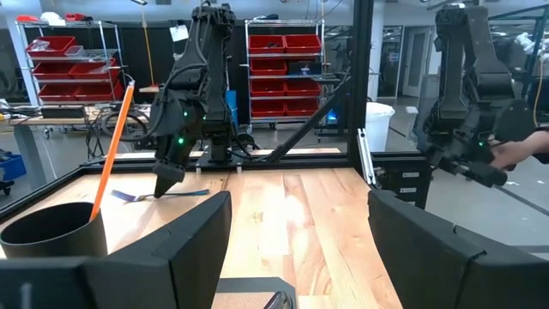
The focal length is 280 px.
Lateral shift needed to align the end effector with the orange straw near <121, 121>?
Answer:
left: 6.3 in
Please estimate how far the orange straw near <121, 121> lies ahead of the gripper tips along its pointing axis.
Answer:
6.5 in
